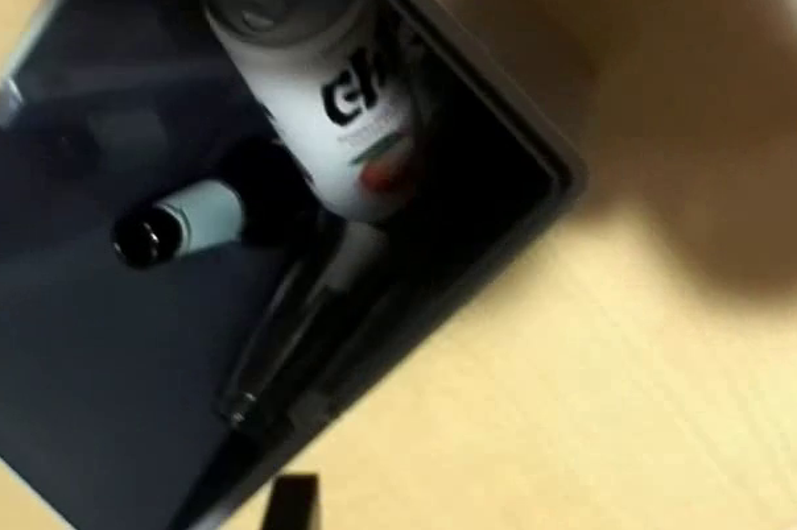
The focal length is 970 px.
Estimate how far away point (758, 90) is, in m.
0.562
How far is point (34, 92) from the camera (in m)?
0.301
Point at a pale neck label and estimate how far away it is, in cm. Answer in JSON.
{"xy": [206, 218], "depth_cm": 46.6}
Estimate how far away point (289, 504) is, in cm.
14.4
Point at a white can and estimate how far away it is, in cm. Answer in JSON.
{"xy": [337, 110], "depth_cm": 33.8}
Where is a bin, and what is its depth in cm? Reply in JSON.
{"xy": [34, 375], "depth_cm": 38.5}
